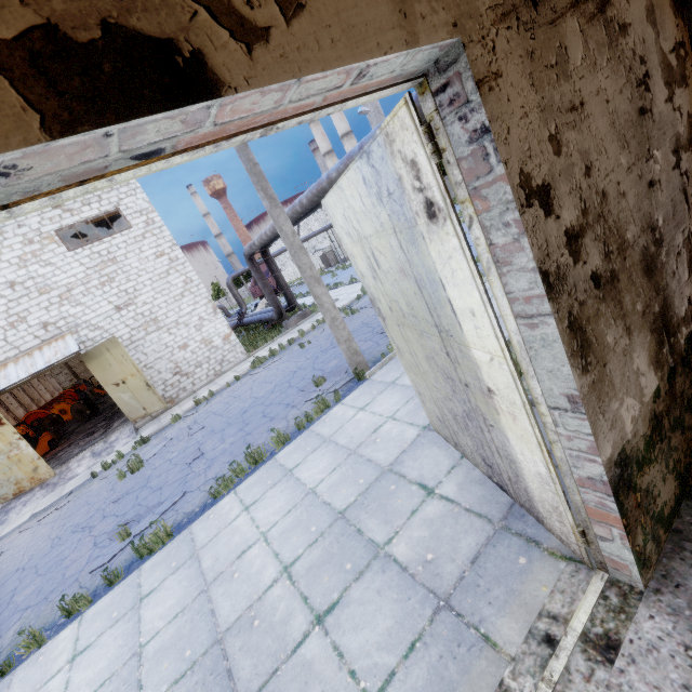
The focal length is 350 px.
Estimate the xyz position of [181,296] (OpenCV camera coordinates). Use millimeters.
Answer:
(-8593, -2564, 18031)

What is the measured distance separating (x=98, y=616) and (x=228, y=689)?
11.8 ft

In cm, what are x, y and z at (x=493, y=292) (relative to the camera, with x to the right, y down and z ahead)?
(93, -34, 218)

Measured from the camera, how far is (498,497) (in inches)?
161

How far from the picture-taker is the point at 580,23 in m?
2.12

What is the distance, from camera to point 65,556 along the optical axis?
824 centimetres

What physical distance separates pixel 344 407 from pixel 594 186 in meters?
6.66

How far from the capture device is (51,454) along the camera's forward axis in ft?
64.1

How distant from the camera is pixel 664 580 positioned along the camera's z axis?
2666mm

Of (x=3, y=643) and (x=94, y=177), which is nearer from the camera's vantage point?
(x=94, y=177)

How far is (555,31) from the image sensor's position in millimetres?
1977

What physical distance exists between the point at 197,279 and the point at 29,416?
2678 cm

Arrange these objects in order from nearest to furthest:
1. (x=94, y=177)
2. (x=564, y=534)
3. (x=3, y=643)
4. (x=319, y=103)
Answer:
1. (x=94, y=177)
2. (x=319, y=103)
3. (x=564, y=534)
4. (x=3, y=643)

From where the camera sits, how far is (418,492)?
15.6ft

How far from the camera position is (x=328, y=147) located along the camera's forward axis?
222 ft

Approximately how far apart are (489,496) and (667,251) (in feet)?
10.0

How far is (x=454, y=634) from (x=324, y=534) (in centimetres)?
220

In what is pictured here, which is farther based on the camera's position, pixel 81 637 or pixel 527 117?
pixel 81 637

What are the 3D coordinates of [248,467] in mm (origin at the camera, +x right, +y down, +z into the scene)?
(-2206, 2742, 7801)

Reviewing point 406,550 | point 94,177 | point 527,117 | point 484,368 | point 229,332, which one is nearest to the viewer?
point 94,177

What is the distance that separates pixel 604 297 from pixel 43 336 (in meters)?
19.8

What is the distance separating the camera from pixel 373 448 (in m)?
6.17

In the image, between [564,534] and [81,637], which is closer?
[564,534]
